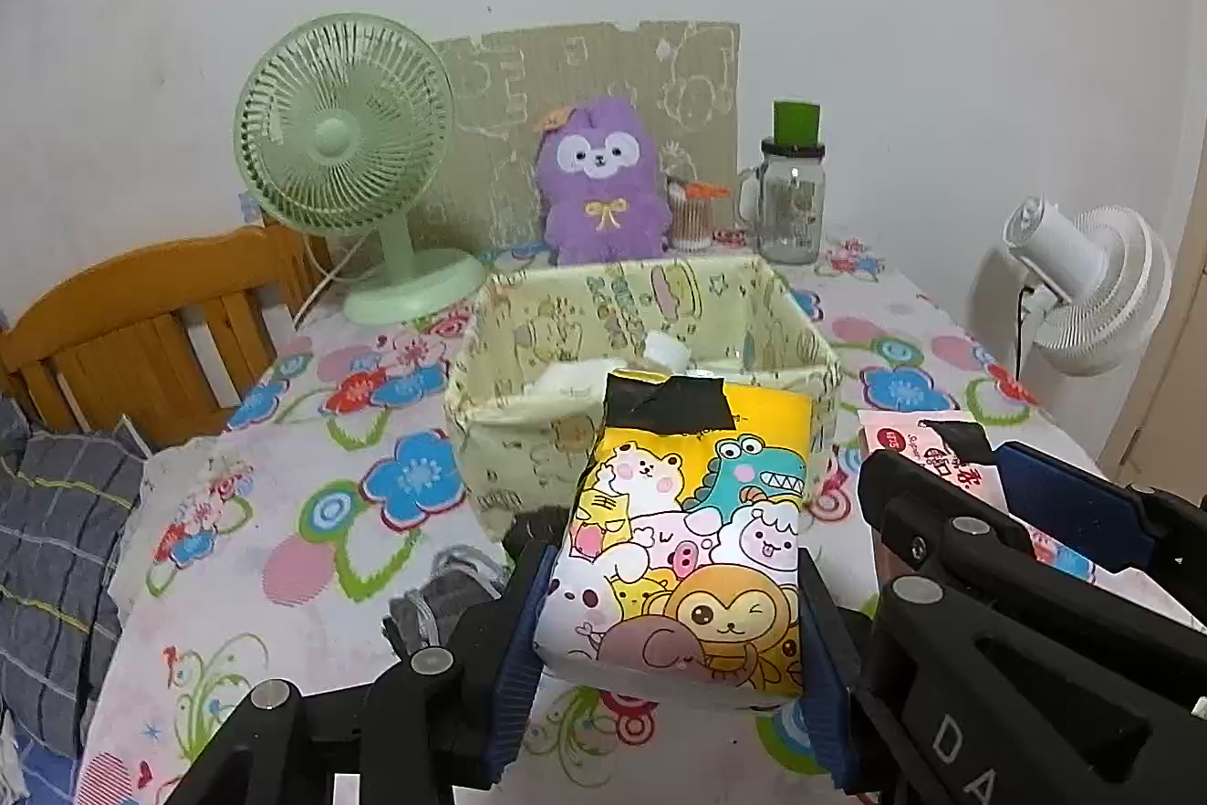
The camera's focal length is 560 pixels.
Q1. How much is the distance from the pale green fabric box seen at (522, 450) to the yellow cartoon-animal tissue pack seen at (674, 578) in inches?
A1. 7.0

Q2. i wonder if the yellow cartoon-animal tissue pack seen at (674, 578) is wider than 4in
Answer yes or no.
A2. no

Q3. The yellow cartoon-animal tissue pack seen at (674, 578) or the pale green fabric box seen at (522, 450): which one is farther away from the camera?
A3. pale green fabric box

